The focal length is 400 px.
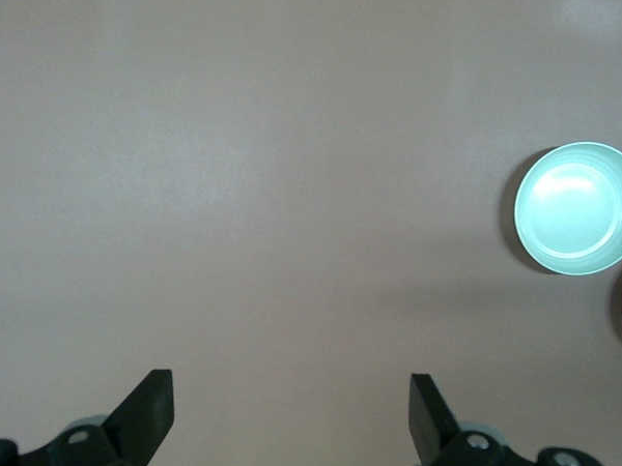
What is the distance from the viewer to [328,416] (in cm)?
64.7

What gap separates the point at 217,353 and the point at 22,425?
348 millimetres

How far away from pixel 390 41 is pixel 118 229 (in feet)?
1.649

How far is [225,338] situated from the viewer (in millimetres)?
640

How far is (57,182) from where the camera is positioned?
0.624 m

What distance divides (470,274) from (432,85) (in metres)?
0.296

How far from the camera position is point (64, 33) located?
1.985 ft

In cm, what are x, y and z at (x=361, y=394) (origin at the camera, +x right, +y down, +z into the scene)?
(8.1, 26.1, 64.3)

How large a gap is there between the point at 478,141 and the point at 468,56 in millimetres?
126

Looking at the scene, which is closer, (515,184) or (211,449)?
(515,184)

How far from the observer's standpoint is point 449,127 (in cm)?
60.7

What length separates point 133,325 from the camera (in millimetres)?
641

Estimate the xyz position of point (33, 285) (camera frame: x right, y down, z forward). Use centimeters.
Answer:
(-44.0, 8.3, 63.8)

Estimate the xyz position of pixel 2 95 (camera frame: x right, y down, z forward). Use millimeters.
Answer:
(-466, -207, 614)

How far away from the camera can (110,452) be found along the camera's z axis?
0.324ft

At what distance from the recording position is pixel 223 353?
2.105ft

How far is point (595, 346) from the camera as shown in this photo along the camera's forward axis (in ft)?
2.067

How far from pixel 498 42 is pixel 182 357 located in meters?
0.687

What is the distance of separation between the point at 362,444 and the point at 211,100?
597 millimetres

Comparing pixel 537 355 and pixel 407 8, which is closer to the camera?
pixel 407 8
